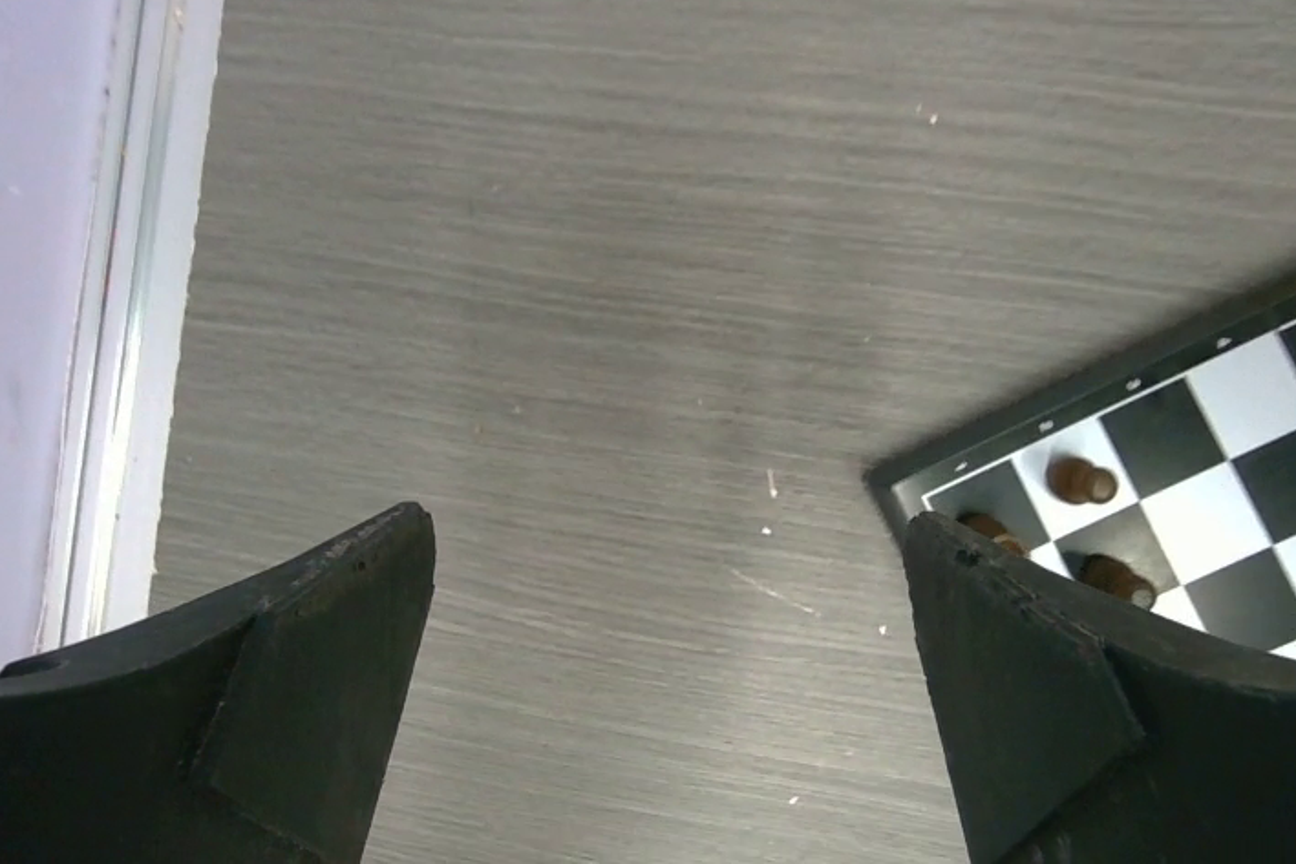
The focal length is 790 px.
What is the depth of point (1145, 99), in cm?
27.6
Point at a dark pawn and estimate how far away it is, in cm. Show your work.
Pixel: (1081, 481)
Edge pixels: (1048, 480), (1115, 480)
Size in pixels = 1115 − 1048 = 67 px
Real size ≈ 2.1 cm
Depth = focal length × real size / size in pixels = 790 × 2.1 / 67 = 24.8 cm
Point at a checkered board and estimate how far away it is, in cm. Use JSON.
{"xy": [1269, 433], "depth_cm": 25.9}
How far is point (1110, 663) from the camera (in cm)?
7.9
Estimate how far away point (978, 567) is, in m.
0.113
